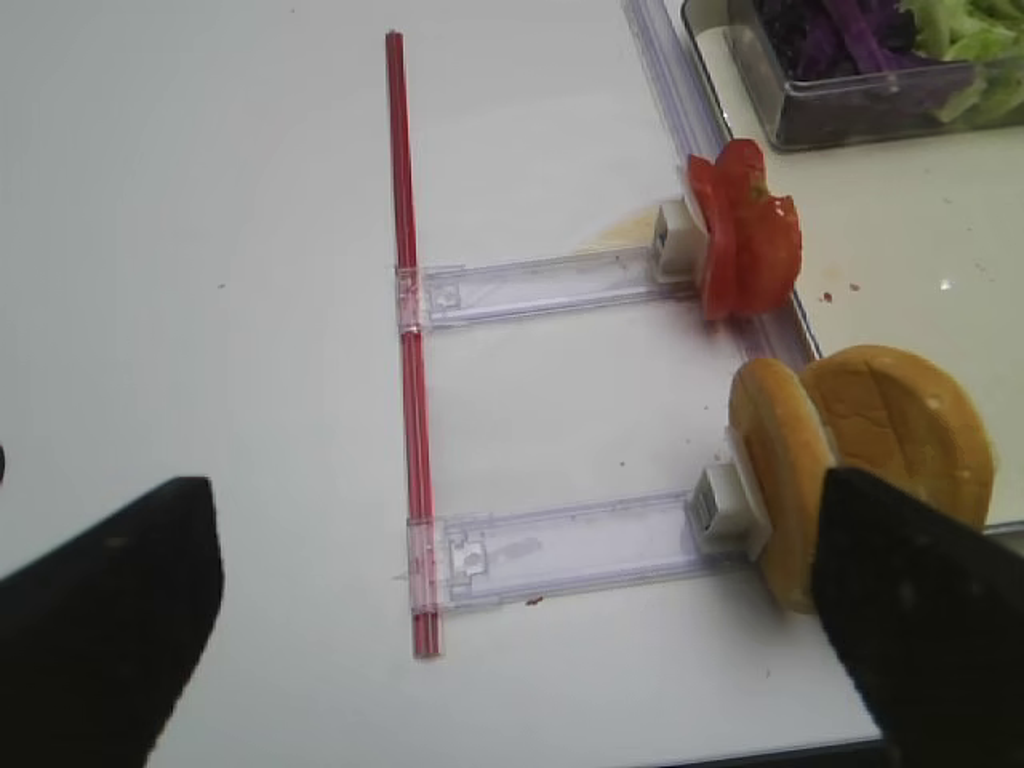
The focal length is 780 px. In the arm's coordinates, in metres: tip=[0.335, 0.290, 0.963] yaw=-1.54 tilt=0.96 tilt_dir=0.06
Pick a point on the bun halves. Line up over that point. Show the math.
Bun halves: at (872, 440)
Going straight down, the gripper lands at: (539, 728)
Gap right in the picture ≈ 0.121 m
Gap up in the picture ≈ 0.080 m
Picture right, in the arm's axes = (cos(yaw), sin(yaw)) = (cos(-1.54), sin(-1.54)) = (0.031, -1.000)
Picture up, in the arm's axes = (-sin(yaw), cos(yaw)) = (1.000, 0.031)
Move = gap right × picture right + gap up × picture up = 0.121 × (0.031, -1.000) + 0.080 × (1.000, 0.031) = (0.084, -0.119) m
New position = tip + move = (0.335, 0.290) + (0.084, -0.119) = (0.419, 0.171) m
Distance to move = √(0.084² + (-0.119)²) = 0.146 m
Already lined up (within 0.02 m)? 0.146 ≥ 0.02, so no
